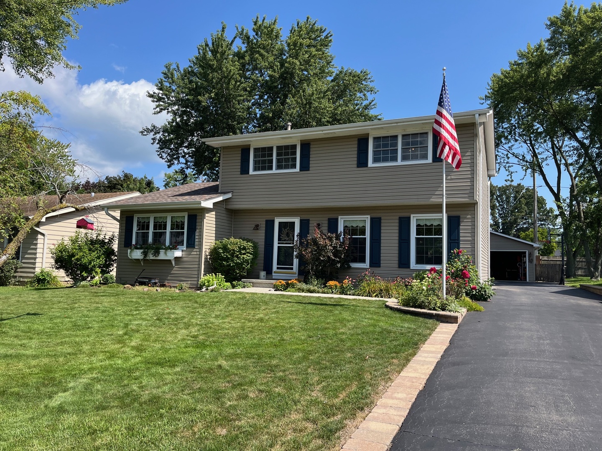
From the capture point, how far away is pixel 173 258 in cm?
1360

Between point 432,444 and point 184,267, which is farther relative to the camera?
point 184,267

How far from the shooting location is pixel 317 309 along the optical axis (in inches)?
342

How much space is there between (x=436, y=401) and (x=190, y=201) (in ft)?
36.3

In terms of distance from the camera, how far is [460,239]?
39.2ft

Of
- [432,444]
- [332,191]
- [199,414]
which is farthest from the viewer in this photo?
[332,191]

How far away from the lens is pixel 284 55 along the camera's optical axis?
2769cm

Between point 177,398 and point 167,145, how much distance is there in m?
25.8

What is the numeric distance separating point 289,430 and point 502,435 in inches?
62.5

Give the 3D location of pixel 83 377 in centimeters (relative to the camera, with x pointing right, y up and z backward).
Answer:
(-241, -169, -454)

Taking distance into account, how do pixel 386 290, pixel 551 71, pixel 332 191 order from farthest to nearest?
pixel 551 71 > pixel 332 191 > pixel 386 290

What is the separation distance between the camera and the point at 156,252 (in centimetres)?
1381

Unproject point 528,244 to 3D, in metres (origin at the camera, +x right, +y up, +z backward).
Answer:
(14.98, -1.22, -26.88)

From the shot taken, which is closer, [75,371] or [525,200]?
[75,371]

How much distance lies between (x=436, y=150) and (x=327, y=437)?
10.5 meters

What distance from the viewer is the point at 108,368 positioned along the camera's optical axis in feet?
15.9

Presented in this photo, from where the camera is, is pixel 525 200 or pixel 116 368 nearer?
pixel 116 368

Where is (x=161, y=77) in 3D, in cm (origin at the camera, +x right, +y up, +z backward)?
(-900, 954, -2630)

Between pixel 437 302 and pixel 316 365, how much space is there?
428 centimetres

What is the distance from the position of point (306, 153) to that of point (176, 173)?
18.5 m

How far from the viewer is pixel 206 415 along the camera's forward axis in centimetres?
344

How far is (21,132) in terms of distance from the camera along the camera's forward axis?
8242 millimetres

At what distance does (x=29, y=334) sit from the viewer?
6664 millimetres
